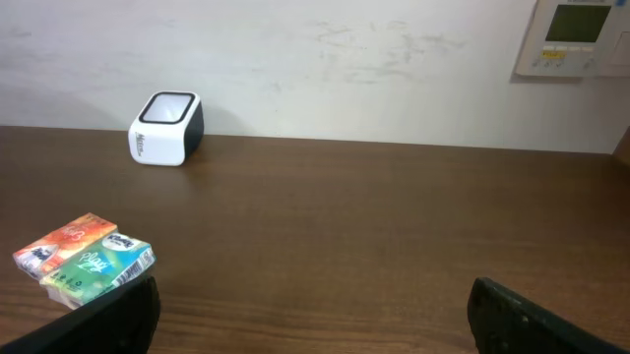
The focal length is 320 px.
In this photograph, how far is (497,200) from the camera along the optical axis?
45.9cm

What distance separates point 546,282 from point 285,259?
27.0cm

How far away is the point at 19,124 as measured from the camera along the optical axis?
65.6cm

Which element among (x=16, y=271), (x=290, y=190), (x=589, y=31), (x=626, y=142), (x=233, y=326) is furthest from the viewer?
(x=626, y=142)

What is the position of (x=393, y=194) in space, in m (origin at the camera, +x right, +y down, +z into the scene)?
(0.117, 0.027, 0.461)

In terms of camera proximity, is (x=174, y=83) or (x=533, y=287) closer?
(x=533, y=287)

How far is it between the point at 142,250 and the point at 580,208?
560 mm

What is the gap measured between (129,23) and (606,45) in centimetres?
81.4

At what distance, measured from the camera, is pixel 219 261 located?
336 mm

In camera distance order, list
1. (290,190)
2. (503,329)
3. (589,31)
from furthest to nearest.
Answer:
1. (589,31)
2. (290,190)
3. (503,329)

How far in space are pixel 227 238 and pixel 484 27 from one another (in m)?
0.53

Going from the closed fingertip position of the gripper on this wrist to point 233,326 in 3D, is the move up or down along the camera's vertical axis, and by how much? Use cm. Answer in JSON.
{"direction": "down", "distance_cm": 9.3}

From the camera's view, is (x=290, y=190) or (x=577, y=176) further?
(x=577, y=176)

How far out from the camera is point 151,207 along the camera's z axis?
1.355ft

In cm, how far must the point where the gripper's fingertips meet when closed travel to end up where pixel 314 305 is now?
21.4

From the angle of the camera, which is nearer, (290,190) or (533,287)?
(533,287)

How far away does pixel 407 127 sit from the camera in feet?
2.04

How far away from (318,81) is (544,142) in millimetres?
462

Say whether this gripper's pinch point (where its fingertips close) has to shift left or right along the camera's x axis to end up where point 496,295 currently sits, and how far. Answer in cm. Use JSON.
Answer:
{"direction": "right", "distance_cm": 4.8}

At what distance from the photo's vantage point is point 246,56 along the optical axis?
0.57 m

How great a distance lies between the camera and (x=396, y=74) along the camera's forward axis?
57.3cm

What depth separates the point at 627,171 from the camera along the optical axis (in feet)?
1.82

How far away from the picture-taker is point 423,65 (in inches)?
22.19

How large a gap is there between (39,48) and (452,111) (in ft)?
2.54

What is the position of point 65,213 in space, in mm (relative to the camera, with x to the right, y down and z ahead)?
(-309, 48, 396)

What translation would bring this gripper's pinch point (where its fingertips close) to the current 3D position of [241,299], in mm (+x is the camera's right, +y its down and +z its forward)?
(-65, 80, 200)

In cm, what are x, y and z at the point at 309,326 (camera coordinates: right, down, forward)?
(-0.2, 13.0, 27.3)
